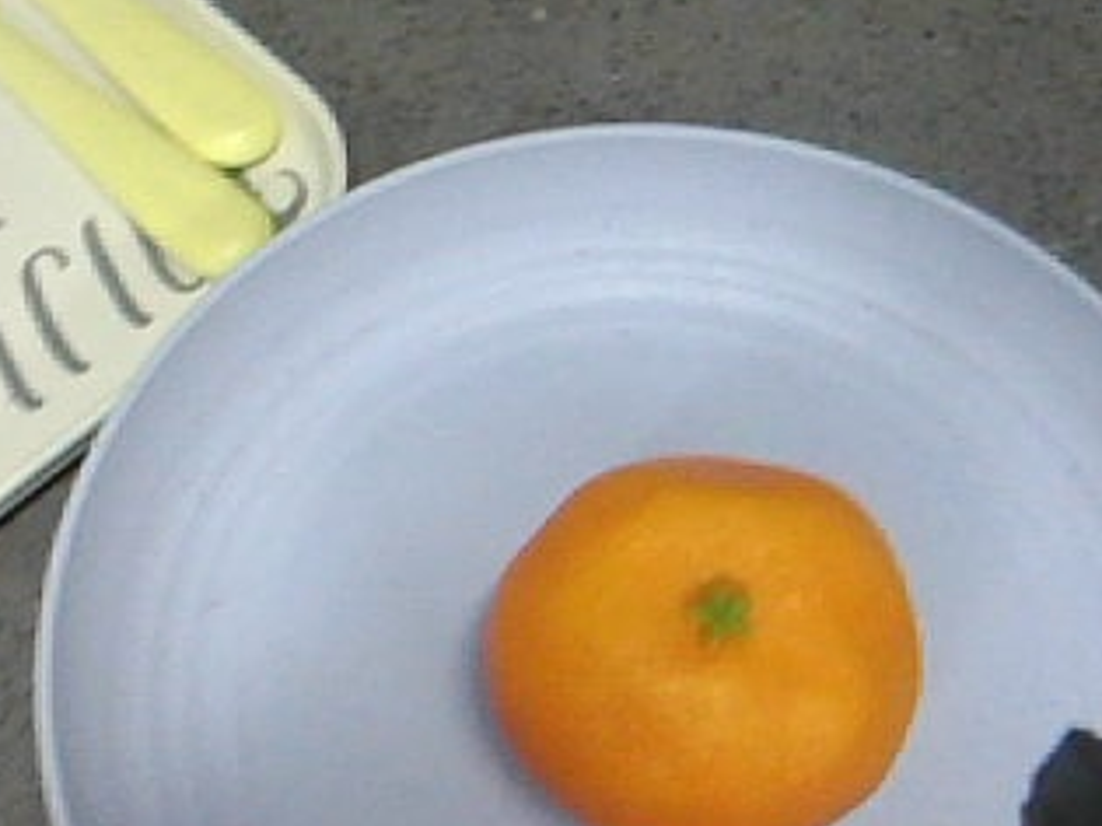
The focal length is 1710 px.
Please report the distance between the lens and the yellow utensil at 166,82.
37.8 cm
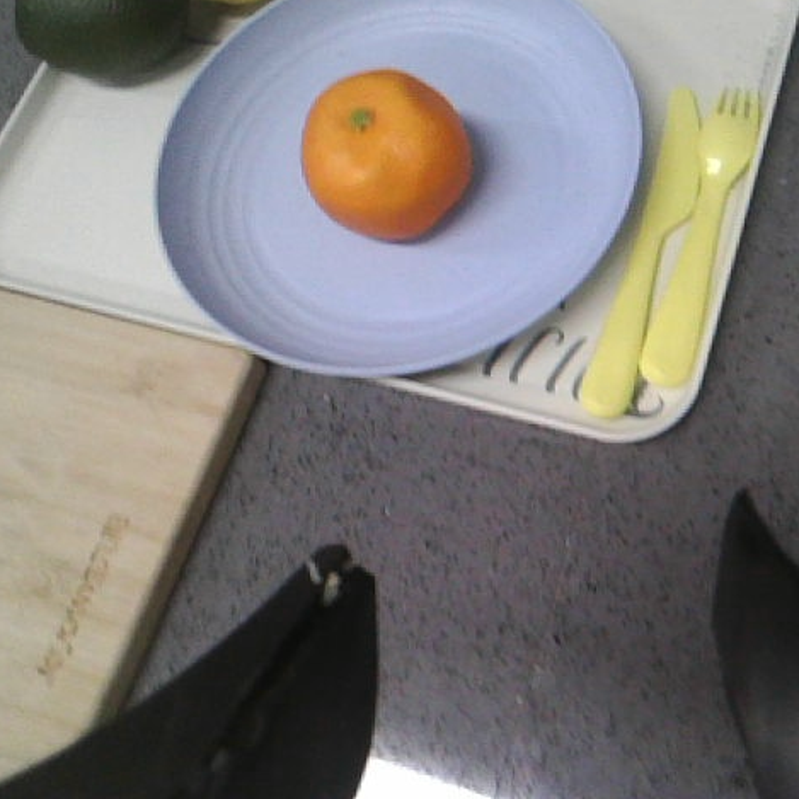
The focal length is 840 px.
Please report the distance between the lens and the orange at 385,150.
34.3 cm
